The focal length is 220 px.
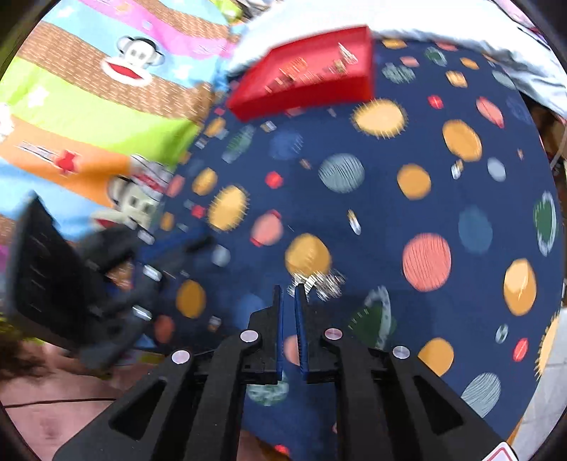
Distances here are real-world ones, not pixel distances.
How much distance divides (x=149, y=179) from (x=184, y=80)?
335mm

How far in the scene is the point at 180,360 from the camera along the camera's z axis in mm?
62

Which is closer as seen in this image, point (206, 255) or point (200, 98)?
point (206, 255)

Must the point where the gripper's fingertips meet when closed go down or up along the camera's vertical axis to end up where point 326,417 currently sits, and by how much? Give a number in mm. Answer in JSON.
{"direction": "down", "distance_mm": 131}

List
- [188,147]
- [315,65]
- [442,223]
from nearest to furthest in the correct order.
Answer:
[442,223], [315,65], [188,147]

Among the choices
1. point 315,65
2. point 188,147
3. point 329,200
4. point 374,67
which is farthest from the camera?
point 188,147

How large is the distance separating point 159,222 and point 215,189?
0.523ft

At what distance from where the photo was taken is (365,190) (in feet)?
0.691

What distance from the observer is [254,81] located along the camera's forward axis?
0.363 m

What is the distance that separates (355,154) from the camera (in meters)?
0.229

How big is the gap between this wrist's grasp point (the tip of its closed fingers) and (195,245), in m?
0.070

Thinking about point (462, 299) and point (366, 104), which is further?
point (366, 104)

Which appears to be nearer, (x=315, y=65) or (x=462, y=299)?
(x=462, y=299)

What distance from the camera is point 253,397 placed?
0.191 metres

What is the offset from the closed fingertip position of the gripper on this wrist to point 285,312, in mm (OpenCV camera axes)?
(-1, 37, 81)

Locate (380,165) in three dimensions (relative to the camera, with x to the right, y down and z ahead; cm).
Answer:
(10.3, -7.9, 21.0)

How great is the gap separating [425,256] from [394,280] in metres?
0.036

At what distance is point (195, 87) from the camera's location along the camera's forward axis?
0.468 meters

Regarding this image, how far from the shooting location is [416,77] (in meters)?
0.219

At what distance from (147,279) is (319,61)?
1.520ft

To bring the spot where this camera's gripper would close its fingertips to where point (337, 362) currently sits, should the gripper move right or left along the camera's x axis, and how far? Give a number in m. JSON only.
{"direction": "right", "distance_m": 0.018}

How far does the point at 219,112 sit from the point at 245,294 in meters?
0.424

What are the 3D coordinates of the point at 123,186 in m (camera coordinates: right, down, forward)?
(-0.366, -0.119, 0.391)

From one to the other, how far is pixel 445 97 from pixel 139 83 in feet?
2.319

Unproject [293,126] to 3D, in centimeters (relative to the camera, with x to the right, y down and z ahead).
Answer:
(1.4, -16.3, 29.0)

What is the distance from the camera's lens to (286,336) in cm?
20.1

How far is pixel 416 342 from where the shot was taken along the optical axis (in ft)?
0.470
